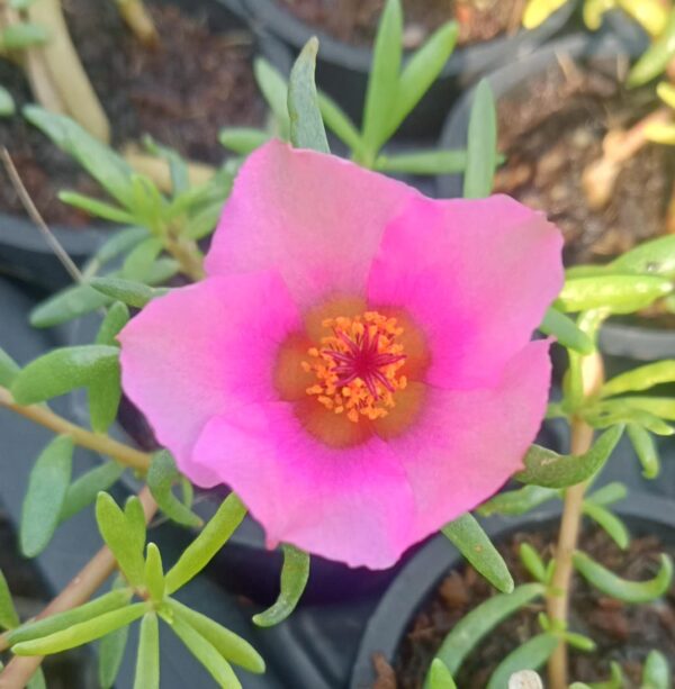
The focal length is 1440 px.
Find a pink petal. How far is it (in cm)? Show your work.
Location: (313, 486)
Edges: (205, 429), (410, 537)
Apparent size = sqrt((410 - 205)^2 + (537 - 429)^2) = 232 px
Real size ≈ 2.5 cm
Depth = focal length * real size / apparent size = 1440 * 2.5 / 232 = 15.5 cm
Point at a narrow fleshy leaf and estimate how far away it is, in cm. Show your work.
Location: (81, 632)
Edges: (17, 654), (146, 608)
Apparent size = sqrt((146 - 17)^2 + (654 - 608)^2) = 137 px
Real size ≈ 1.7 cm
Depth = focal length * real size / apparent size = 1440 * 1.7 / 137 = 17.9 cm
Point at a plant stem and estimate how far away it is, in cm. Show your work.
Location: (569, 526)
Edges: (551, 688), (592, 355)
Apparent size = sqrt((592 - 551)^2 + (688 - 355)^2) = 336 px
Real size ≈ 4.9 cm
Depth = focal length * real size / apparent size = 1440 * 4.9 / 336 = 21.0 cm
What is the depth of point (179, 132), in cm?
30.4
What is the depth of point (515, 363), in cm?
15.9
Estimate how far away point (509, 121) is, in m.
0.288
